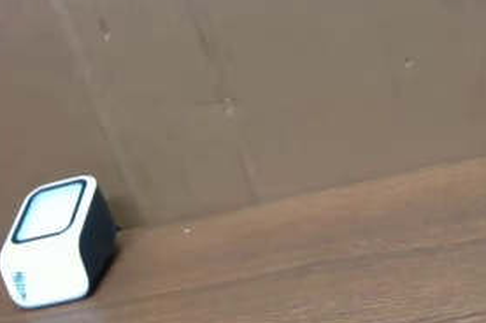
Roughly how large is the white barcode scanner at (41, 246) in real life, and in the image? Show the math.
True size ≈ 11.8 cm
Edge pixels: (0, 257), (114, 228)
Apparent size = √((114 - 0)² + (257 - 228)²) = 118 px
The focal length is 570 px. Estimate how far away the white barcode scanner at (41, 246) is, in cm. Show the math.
Depth = focal length · true size / apparent size = 570 · 11.8 / 118 = 57.0 cm
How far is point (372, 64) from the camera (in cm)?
57.4
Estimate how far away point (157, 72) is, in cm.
61.1
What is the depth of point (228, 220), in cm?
63.9
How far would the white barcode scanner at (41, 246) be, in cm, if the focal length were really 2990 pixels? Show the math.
Depth = focal length · true size / apparent size = 2990 · 11.8 / 118 = 299.0 cm
